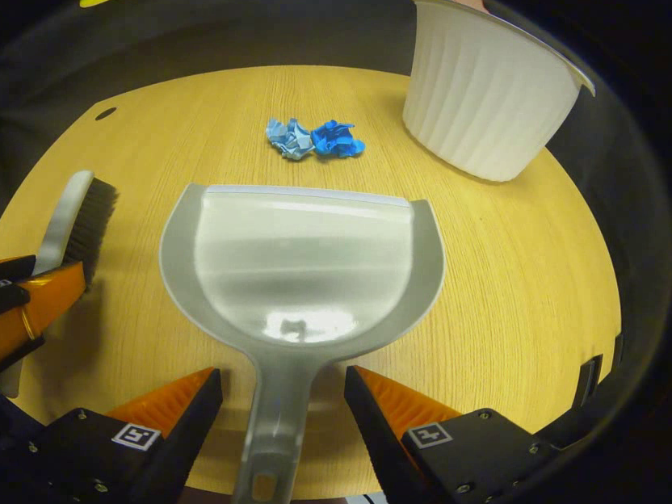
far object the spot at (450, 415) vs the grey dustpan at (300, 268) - The grey dustpan at (300, 268).
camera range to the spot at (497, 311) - 209 millimetres.
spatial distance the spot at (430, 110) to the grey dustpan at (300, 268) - 252 millimetres.
